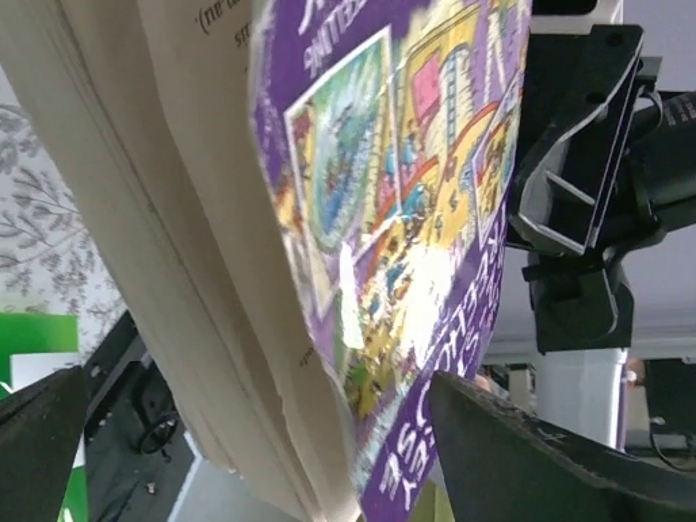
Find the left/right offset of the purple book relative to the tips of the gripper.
Right by 2.4 cm
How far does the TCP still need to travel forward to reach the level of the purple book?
Roughly 2.0 cm
